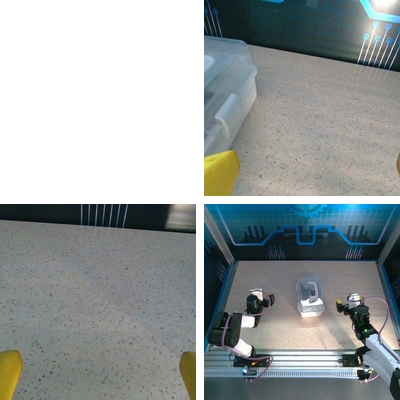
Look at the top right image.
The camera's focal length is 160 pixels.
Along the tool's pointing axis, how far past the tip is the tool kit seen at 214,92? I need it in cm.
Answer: 13.4 cm
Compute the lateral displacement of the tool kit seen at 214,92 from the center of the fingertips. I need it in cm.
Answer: left: 14.2 cm
